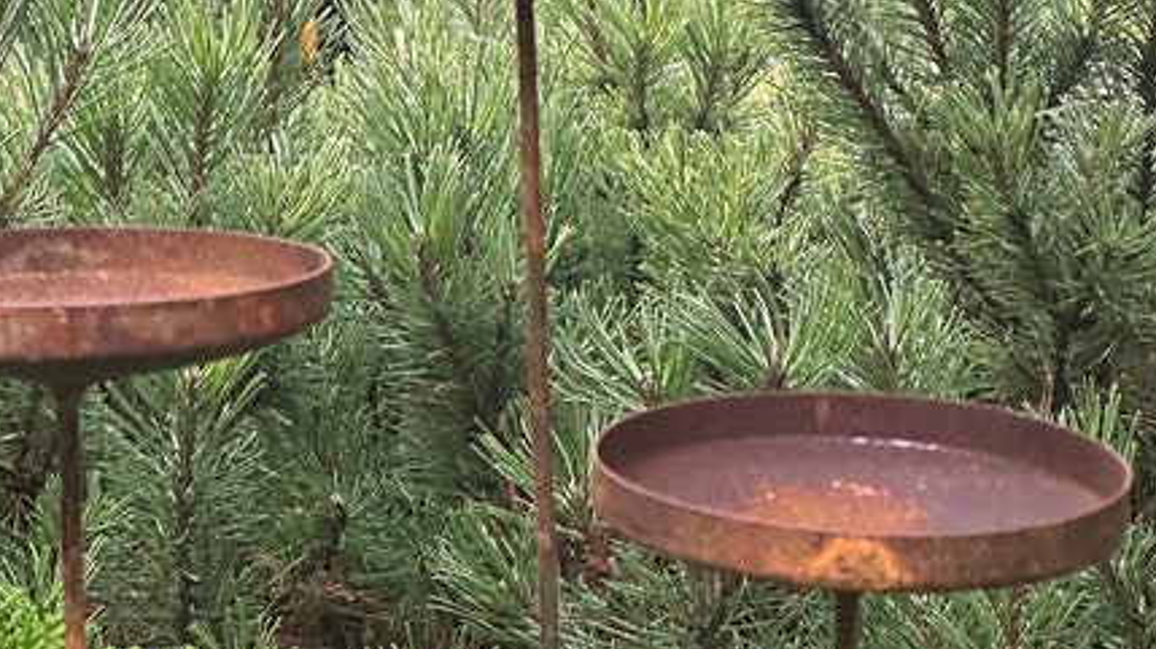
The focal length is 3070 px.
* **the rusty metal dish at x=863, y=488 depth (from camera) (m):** 0.898
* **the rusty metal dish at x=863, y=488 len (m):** 0.153
